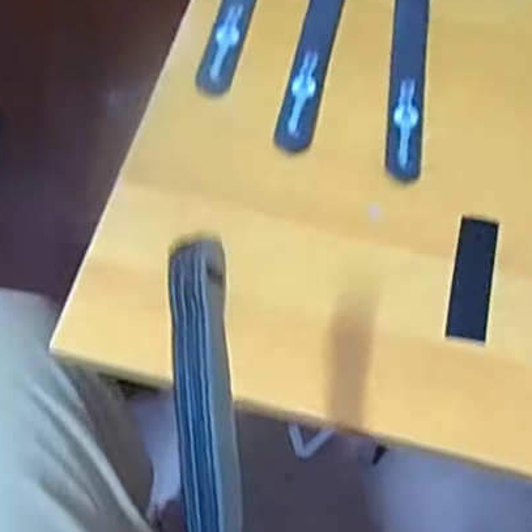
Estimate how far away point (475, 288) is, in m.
0.38
